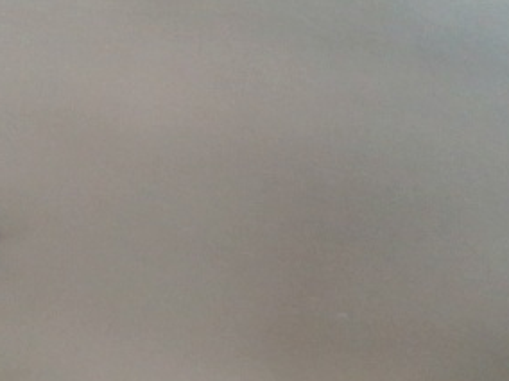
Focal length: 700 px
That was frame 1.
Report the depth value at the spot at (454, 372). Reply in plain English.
That's 52.3 centimetres.

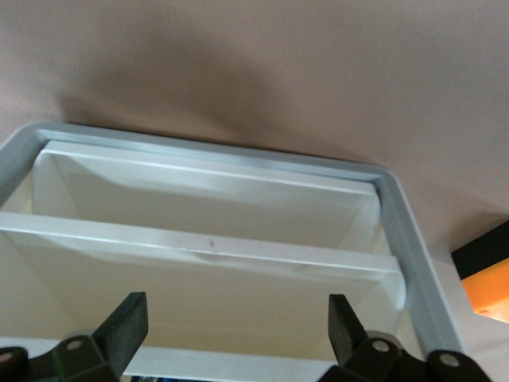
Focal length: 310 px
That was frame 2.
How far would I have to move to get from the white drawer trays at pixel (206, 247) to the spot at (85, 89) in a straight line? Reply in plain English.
Just about 14.3 centimetres.

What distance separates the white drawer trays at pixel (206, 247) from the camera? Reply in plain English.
Roughly 18.2 centimetres.

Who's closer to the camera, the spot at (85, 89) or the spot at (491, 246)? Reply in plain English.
The spot at (85, 89), I think.

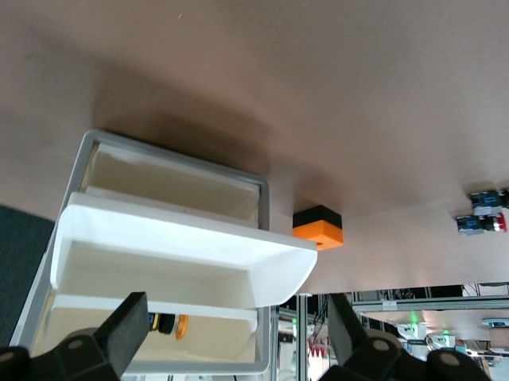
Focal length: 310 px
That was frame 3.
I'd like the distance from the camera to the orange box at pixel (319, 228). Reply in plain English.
58.8 centimetres or so.

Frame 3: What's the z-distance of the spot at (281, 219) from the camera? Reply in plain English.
67.5 centimetres, roughly.

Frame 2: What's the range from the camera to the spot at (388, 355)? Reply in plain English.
10.0 centimetres or so.

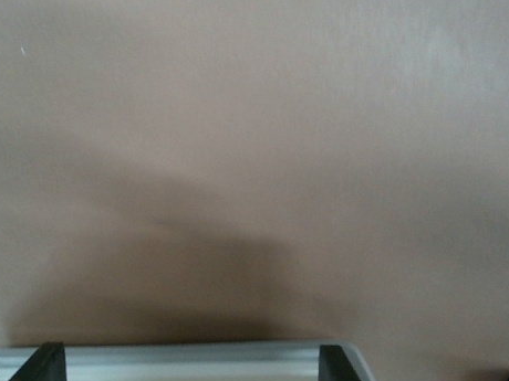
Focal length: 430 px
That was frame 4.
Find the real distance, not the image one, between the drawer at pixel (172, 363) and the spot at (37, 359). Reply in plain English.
They're about 18.7 centimetres apart.

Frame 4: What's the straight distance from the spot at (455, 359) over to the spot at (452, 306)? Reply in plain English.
Around 5.1 centimetres.

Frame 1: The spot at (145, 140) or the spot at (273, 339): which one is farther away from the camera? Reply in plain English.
Farther: the spot at (273, 339)

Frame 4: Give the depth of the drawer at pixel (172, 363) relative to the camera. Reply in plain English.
Close to 30.1 centimetres.

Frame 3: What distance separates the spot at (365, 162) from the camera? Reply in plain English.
The depth is 46.2 centimetres.

